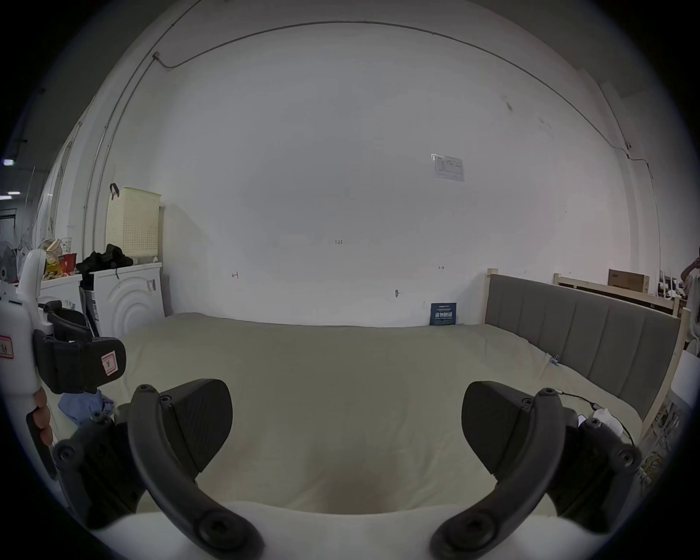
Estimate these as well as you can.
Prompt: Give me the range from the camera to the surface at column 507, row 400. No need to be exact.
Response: 54 mm

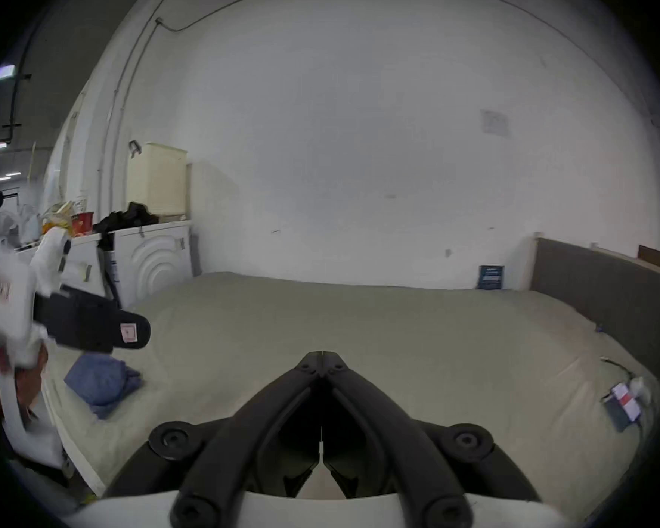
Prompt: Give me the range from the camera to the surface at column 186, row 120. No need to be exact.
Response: 1154 mm

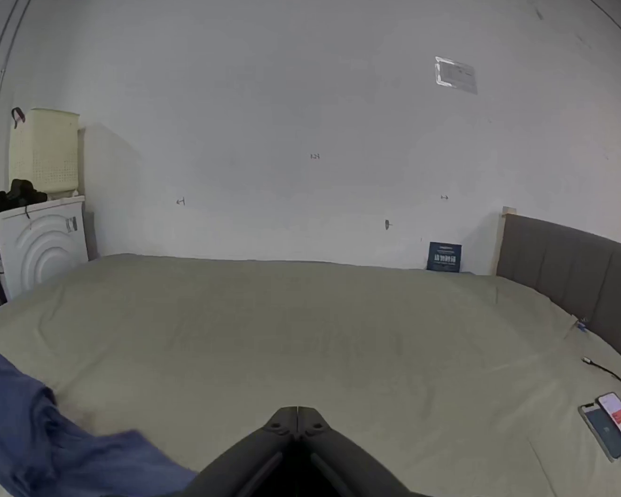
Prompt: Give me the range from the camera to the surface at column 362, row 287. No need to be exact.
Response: 855 mm

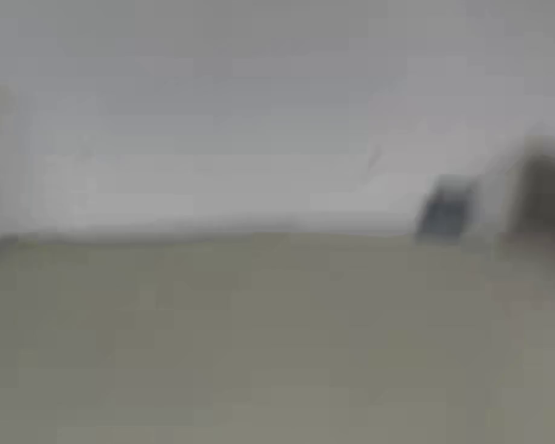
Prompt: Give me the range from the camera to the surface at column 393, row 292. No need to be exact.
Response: 748 mm

